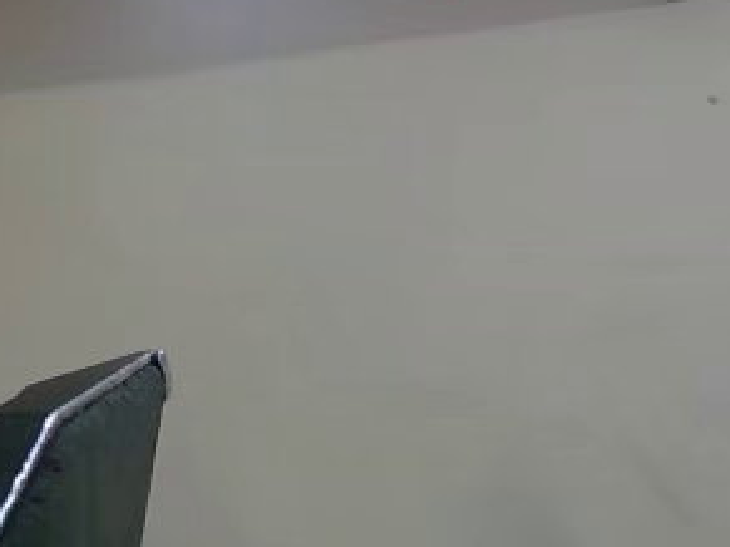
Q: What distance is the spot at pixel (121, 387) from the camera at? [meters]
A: 0.092m.
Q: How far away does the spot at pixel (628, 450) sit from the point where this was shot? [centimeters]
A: 18.9cm.
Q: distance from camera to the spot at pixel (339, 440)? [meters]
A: 0.186m.
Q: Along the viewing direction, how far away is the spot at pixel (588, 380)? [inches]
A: 8.0in.
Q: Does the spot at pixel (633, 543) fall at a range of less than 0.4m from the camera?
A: Yes.
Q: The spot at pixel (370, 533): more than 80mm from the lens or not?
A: Yes.
